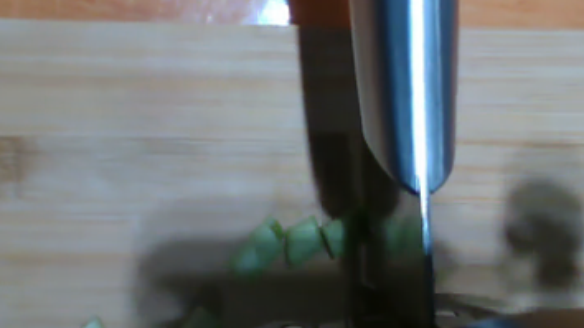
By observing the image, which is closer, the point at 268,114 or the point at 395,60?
the point at 395,60

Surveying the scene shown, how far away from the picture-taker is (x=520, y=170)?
238 mm

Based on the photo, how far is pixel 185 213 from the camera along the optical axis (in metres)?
0.23

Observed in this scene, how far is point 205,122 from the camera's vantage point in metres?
0.23

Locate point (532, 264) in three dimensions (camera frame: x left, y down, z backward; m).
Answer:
(-0.075, 0.031, -0.239)

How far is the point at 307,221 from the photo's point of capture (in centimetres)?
23.4

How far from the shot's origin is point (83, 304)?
229mm

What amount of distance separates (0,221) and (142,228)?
43mm

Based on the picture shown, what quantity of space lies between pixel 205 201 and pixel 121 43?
0.06 m

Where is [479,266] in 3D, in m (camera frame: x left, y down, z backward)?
(-0.058, 0.032, -0.238)

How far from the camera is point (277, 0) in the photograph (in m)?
0.25

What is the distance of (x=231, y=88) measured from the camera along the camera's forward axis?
9.06 inches

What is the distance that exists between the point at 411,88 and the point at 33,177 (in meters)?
0.13

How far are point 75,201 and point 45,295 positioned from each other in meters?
0.03

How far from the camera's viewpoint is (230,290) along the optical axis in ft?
0.76

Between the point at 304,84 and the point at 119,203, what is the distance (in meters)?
0.07

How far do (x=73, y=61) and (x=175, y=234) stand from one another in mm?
62

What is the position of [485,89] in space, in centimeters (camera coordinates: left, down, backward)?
(-6.1, -2.3, -23.7)

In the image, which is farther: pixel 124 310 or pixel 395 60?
pixel 124 310

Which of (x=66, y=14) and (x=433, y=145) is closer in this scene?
(x=433, y=145)

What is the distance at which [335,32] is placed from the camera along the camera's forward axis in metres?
0.24
